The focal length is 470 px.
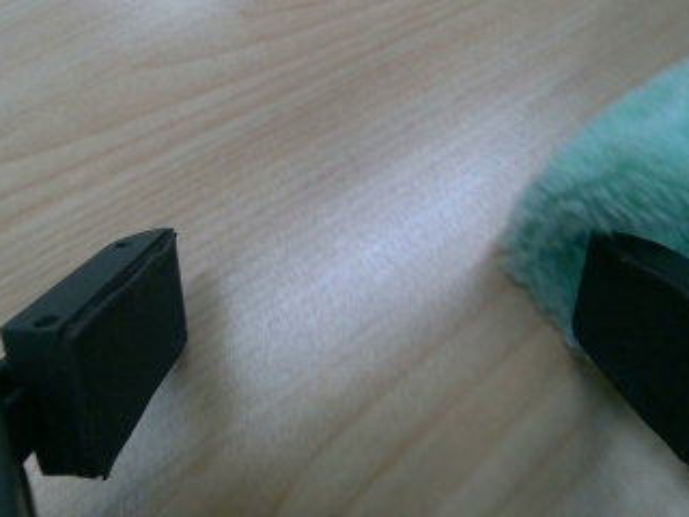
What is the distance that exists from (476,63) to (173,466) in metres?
0.123

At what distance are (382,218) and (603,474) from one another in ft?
0.233

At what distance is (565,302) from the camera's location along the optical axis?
9.5cm

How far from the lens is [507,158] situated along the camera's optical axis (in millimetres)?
117

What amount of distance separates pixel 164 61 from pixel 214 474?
0.106 metres

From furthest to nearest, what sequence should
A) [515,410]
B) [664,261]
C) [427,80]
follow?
[427,80] > [515,410] > [664,261]

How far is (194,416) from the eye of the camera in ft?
0.317

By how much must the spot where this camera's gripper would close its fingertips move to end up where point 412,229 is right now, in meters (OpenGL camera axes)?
(0.010, 0.002, -0.003)

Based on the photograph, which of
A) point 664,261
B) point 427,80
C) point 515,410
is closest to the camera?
point 664,261

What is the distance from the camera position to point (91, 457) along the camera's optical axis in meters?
0.066

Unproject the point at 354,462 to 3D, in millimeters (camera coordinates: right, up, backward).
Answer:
(2, -41, -94)

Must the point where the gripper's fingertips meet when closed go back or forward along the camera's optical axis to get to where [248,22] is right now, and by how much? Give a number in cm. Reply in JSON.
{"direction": "forward", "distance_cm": 2.5}

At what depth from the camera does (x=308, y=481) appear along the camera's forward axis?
0.092 metres

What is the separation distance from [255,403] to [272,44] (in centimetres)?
9.5

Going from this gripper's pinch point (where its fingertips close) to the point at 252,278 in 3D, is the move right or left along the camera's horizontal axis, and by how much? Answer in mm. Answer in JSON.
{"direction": "left", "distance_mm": 27}

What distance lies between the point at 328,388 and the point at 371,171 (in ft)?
0.174

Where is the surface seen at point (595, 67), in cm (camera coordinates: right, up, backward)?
(6.9, 5.2, -12.6)

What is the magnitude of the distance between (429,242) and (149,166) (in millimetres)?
71

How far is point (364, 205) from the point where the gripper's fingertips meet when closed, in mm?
10

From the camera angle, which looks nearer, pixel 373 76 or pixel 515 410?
pixel 515 410

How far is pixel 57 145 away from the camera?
0.390 feet

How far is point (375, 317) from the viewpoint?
0.103 m

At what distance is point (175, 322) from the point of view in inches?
3.59

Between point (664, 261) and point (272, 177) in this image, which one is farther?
point (272, 177)

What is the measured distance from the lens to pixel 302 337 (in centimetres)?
10.2

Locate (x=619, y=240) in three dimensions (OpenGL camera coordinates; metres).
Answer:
(0.049, 0.003, -0.081)
